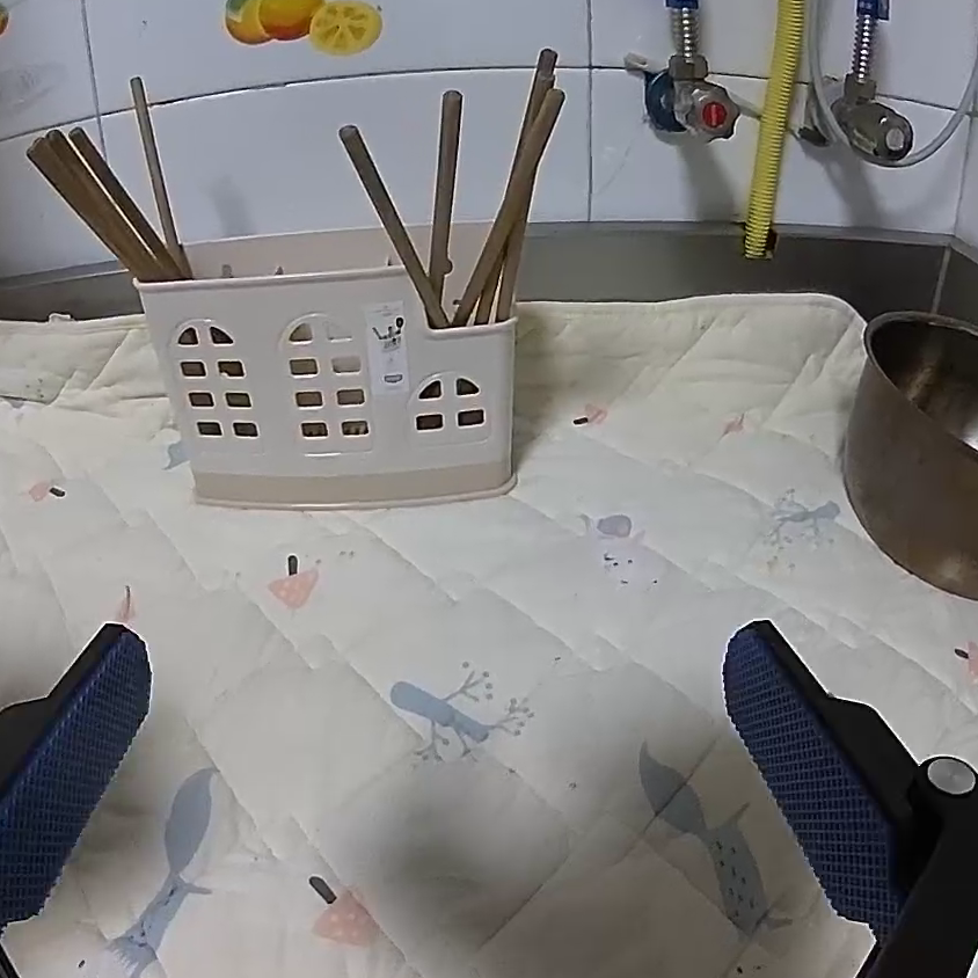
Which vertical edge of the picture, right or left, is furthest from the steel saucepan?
left
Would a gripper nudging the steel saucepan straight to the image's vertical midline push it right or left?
left
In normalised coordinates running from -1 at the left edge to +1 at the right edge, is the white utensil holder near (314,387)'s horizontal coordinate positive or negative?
negative
